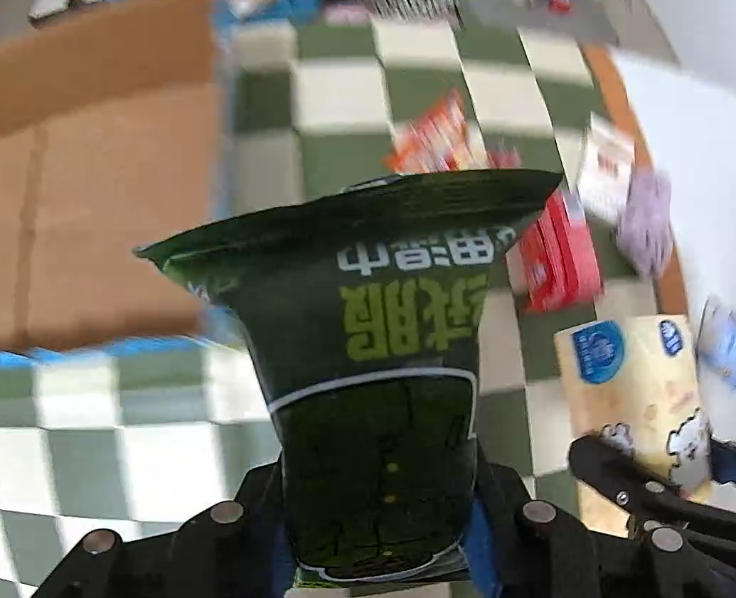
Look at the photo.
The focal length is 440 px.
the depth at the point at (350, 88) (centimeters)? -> 34.5
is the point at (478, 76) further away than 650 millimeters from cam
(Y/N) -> N
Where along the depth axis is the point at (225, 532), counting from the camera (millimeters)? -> 70
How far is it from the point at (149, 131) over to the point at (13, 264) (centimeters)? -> 16.3
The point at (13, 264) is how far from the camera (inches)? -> 11.0
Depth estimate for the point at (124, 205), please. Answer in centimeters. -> 29.8
